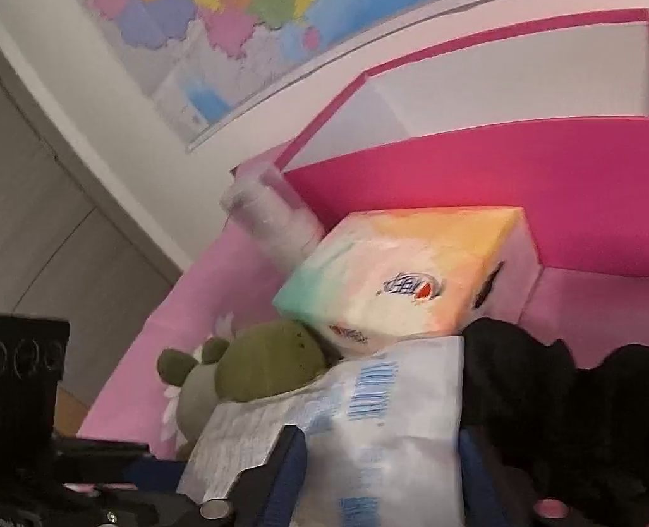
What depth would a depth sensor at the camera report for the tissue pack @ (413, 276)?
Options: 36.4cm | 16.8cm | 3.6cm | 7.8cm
16.8cm
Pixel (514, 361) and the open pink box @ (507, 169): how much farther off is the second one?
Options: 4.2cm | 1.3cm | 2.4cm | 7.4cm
4.2cm
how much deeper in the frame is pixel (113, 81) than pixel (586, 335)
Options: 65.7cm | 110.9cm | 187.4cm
65.7cm
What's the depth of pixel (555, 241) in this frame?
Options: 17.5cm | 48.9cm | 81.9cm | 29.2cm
17.5cm
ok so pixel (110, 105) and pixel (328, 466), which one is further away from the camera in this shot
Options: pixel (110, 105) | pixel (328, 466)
pixel (110, 105)
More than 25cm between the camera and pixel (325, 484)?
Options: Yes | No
No
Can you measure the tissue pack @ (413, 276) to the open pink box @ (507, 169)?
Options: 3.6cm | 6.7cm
6.7cm
